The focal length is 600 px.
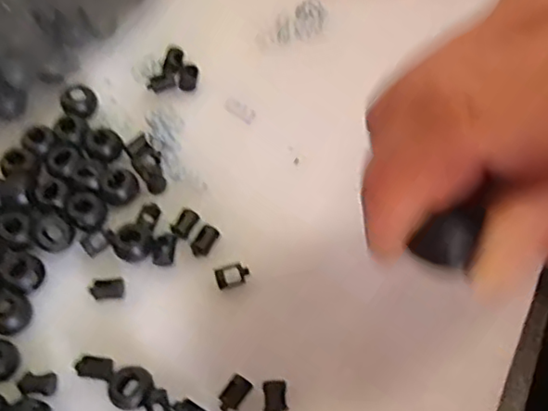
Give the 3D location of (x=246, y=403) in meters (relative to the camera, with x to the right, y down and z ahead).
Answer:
(-0.011, 0.079, 0.231)

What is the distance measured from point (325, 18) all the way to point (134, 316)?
19.0 cm

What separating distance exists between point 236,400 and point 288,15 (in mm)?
213

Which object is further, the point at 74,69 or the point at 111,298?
the point at 74,69

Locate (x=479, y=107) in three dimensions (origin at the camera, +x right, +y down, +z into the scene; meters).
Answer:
(0.037, -0.017, 0.109)

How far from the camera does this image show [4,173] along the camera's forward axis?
290 millimetres

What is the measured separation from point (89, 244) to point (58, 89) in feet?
0.303

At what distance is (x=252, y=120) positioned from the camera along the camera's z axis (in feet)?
1.006

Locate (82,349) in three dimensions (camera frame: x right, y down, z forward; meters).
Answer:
(-0.079, 0.060, 0.247)

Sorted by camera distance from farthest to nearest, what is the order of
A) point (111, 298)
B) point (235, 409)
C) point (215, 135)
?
point (215, 135)
point (111, 298)
point (235, 409)

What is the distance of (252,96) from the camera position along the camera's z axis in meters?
0.314

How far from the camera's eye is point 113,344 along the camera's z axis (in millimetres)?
247

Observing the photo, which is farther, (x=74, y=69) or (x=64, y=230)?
(x=74, y=69)

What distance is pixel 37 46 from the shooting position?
32.2 centimetres

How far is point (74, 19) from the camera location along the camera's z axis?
0.337 metres

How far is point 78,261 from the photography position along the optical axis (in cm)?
27.0

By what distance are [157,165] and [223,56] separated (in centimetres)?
7.7

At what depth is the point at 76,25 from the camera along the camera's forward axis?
0.336 meters

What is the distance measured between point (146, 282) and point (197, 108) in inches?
3.82

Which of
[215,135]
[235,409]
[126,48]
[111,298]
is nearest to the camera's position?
[235,409]

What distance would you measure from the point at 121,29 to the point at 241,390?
210 mm

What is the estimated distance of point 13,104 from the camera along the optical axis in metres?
0.309

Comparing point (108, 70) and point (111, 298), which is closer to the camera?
point (111, 298)
